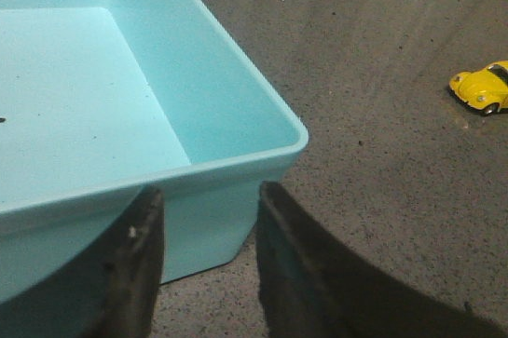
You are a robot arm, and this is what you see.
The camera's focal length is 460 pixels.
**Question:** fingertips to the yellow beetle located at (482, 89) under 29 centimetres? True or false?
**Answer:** false

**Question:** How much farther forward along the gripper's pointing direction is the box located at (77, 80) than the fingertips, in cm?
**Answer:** 25.2 centimetres

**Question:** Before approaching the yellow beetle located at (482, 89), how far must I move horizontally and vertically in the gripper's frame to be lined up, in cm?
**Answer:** 27.3 centimetres to the right, 7.1 centimetres down

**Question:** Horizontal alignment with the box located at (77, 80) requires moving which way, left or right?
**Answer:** left

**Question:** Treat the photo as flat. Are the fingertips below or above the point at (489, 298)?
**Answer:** above

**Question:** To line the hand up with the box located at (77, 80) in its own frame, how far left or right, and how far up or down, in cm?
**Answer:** 10.1 centimetres to the left, 3.5 centimetres down

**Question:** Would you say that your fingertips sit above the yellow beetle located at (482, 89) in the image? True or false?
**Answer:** false

